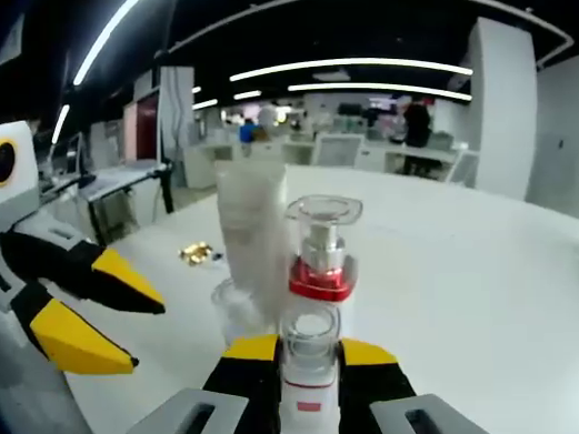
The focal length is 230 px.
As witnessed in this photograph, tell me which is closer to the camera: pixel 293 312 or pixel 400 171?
pixel 293 312

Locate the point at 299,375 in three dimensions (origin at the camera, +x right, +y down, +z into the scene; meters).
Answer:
(0.003, 0.080, 0.100)

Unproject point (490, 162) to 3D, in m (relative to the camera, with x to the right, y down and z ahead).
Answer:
(2.284, -0.678, 1.925)

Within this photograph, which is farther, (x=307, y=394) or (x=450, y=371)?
(x=450, y=371)

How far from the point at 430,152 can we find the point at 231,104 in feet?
12.923

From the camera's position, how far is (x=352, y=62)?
3.749 metres

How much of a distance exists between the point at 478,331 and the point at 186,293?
398mm

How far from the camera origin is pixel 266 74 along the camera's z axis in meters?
4.200

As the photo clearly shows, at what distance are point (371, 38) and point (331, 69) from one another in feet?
3.516

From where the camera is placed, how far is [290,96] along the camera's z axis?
431.0 centimetres

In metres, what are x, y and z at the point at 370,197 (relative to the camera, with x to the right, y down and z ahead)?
(0.245, -0.062, 0.684)

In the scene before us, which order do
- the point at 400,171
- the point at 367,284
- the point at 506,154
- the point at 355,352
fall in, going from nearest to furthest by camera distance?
1. the point at 355,352
2. the point at 367,284
3. the point at 506,154
4. the point at 400,171

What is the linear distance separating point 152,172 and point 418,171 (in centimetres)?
323.6

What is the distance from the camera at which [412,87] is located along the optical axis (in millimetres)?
3692

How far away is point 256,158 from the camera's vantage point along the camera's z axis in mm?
2878

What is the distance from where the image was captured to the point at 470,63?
1992 mm

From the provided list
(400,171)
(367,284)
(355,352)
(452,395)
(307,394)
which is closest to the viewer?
(355,352)

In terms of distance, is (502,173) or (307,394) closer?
(307,394)

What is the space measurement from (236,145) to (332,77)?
8.308 feet

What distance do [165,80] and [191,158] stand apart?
66.12 inches

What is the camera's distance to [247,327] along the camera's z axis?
12.7 cm

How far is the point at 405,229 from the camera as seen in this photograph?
468mm

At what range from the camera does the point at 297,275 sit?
0.436 ft
